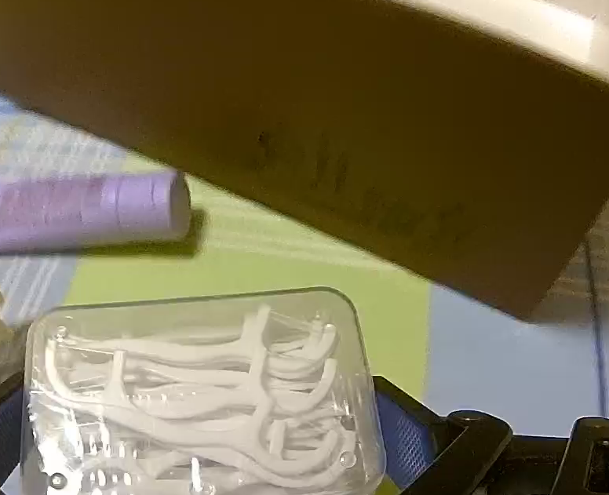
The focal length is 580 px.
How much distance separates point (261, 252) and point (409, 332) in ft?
0.226

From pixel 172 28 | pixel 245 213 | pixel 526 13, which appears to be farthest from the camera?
pixel 526 13

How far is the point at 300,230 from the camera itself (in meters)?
0.251

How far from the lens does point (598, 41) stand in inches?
12.58

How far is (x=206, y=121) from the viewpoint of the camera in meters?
0.228

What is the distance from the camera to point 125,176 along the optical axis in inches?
9.13

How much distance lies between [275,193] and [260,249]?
0.95 inches

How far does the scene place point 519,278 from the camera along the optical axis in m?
0.208

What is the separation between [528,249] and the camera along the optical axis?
19.4 cm

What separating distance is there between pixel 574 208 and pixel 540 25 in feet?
0.737

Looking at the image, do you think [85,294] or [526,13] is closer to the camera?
[85,294]

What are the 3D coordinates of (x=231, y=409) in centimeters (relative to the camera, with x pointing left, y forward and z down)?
(1.4, 11.6, 3.3)

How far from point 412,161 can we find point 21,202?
0.555 ft

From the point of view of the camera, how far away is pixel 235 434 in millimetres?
113

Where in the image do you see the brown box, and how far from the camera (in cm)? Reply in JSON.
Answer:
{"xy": [280, 69], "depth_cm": 18.7}

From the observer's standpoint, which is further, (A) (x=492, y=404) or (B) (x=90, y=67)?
(B) (x=90, y=67)

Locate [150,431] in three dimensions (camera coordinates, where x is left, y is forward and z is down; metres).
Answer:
(0.030, 0.111, 0.037)

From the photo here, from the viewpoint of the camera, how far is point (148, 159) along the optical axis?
0.902ft
